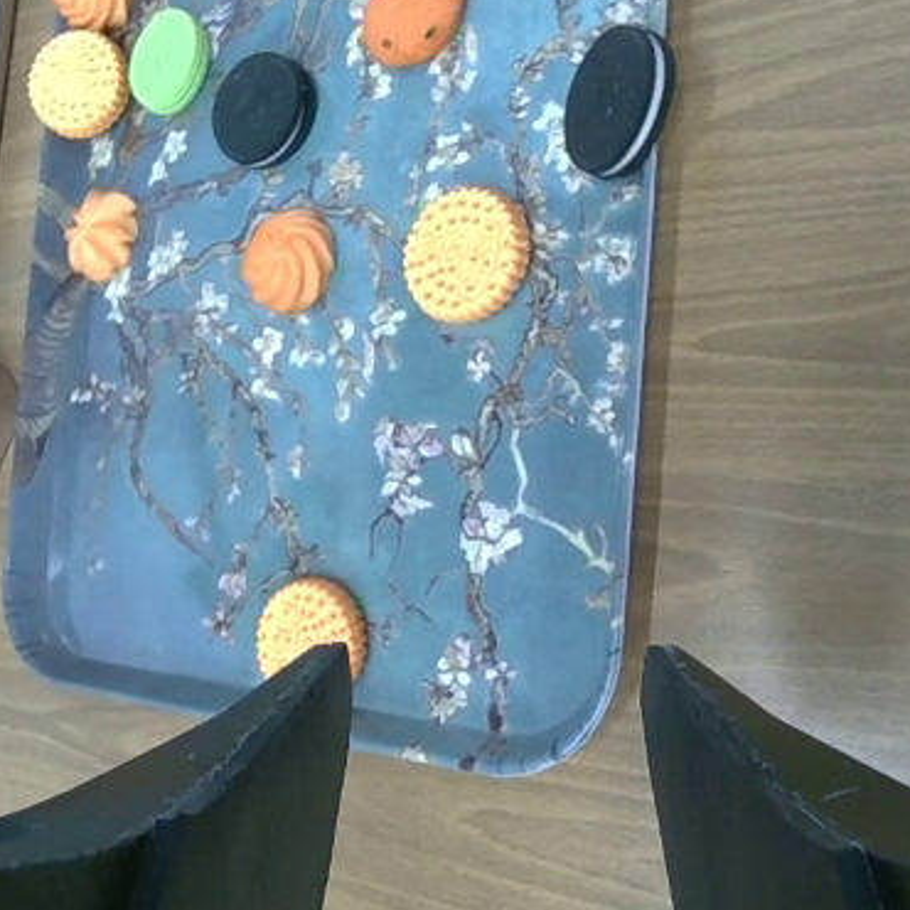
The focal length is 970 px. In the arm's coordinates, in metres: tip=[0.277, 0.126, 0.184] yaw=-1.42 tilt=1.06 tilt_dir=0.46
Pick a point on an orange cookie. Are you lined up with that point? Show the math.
Orange cookie: at (414, 23)
Going straight down, the gripper lands at: (765, 619)
Error right in the image ~ -0.117 m
Error up in the image ~ 0.222 m
Image right, in the arm's axes = (cos(yaw), sin(yaw)) = (cos(-1.42), sin(-1.42)) = (0.150, -0.989)
Image up, in the arm's axes = (-sin(yaw), cos(yaw)) = (0.989, 0.150)
Move = error right * image right + error up * image up = -0.117 * (0.150, -0.989) + 0.222 * (0.989, 0.150) = (0.202, 0.149) m
Target = tip + move = (0.277, 0.126) + (0.202, 0.149) = (0.479, 0.275) m
Distance to move = sqrt(0.202**2 + 0.149**2) = 0.251 m
Lined up (within 0.02 m)? 0.251 >= 0.02, so no
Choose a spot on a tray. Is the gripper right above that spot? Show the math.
Tray: at (217, 448)
Going straight down, the gripper lands at: (765, 619)
Error right in the image ~ -0.224 m
Error up in the image ~ 0.072 m
Image right, in the arm's axes = (cos(yaw), sin(yaw)) = (cos(-1.42), sin(-1.42)) = (0.150, -0.989)
Image up, in the arm's axes = (-sin(yaw), cos(yaw)) = (0.989, 0.150)
Move = error right * image right + error up * image up = -0.224 * (0.150, -0.989) + 0.072 * (0.989, 0.150) = (0.038, 0.232) m
Target = tip + move = (0.277, 0.126) + (0.038, 0.232) = (0.315, 0.358) m
Distance to move = sqrt(0.038**2 + 0.232**2) = 0.235 m
Lined up (within 0.02 m)? 0.235 >= 0.02, so no
